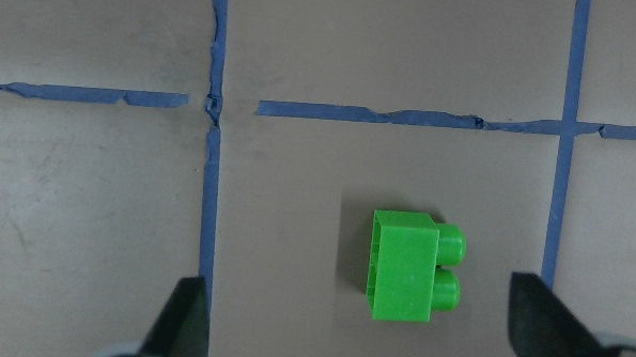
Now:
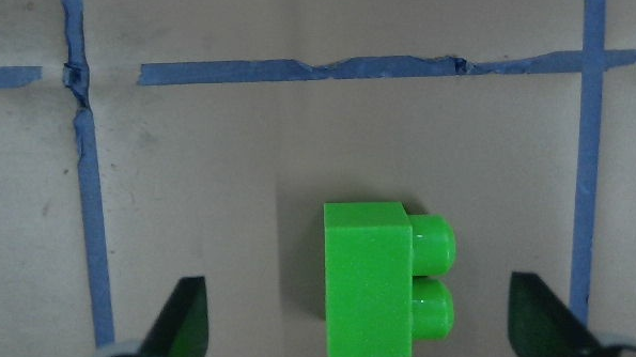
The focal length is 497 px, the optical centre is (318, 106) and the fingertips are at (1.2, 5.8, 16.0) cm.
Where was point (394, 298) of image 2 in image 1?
[422, 278]
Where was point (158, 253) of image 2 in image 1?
[253, 235]
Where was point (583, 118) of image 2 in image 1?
[558, 166]
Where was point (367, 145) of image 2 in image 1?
[409, 171]
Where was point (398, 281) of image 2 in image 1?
[426, 267]
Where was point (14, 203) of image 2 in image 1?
[155, 190]
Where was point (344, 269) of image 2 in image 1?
[390, 256]
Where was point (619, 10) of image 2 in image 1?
[589, 95]
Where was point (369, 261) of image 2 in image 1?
[408, 251]
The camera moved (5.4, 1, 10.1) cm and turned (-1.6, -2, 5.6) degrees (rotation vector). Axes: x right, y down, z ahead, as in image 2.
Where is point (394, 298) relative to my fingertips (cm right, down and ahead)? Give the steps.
Match in image 1: (422, 278)
Lens distortion: small
With the camera's turn undone = (422, 278) rotated by (1.6, 2, -5.6) degrees = (455, 252)
Shift in x = 455 − 394 = 61 px
Pixels from centre = 455 − 318 = 137 px
Depth = (focal length × move right − pixels from centre × move ahead) ÷ shift = (497 × 5.4 − 137 × 10.1) ÷ 61 = (2683.8 − 1383.7) ÷ 61 = 1300.1 ÷ 61 = 21.3 cm
Right of the camera = (x − centre x) × depth ÷ focal length = (394 − 318) × 21.3 ÷ 497 = 3.3 cm
Down from the camera = (y − centre y) × depth ÷ focal length = (298 − 106) × 21.3 ÷ 497 = 8.2 cm
Offset = (right, down, depth) − fingertips = (3.3, 8.2, 21.3) − (1.2, 5.8, 16.0) = (2.1, 2.4, 5.3) cm
Between the fingers? no
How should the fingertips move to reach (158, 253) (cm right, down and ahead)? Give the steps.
Match in image 1: (253, 235)
Lens distortion: small
With the camera's turn undone = (253, 235) rotated by (1.6, 2, -5.6) degrees = (283, 225)
Shift in x = 283 − 158 = 125 px
Pixels from centre = 283 − 318 = -35 px
Depth = (focal length × move right − pixels from centre × move ahead) ÷ shift = (497 × 5.4 − (-35) × 10.1) ÷ 125 = (2683.8 − (-353.5)) ÷ 125 = 3037.3 ÷ 125 = 24.3 cm
Right of the camera = (x − centre x) × depth ÷ focal length = (158 − 318) × 24.3 ÷ 497 = -7.8 cm
Down from the camera = (y − centre y) × depth ÷ focal length = (253 − 106) × 24.3 ÷ 497 = 7.2 cm
Offset = (right, down, depth) − fingertips = (-7.8, 7.2, 24.3) − (1.2, 5.8, 16.0) = (-9.0, 1.4, 8.3) cm
Between the fingers? no
